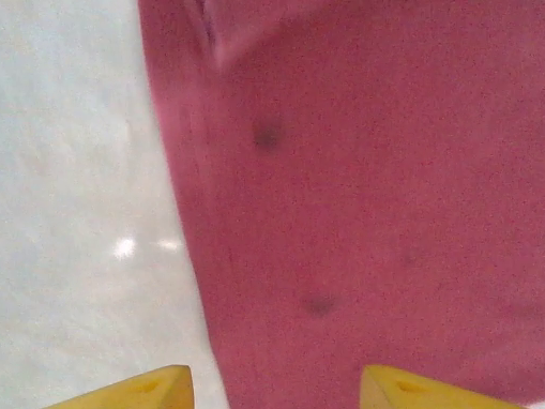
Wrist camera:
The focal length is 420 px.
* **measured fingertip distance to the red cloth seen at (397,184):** 10.1cm
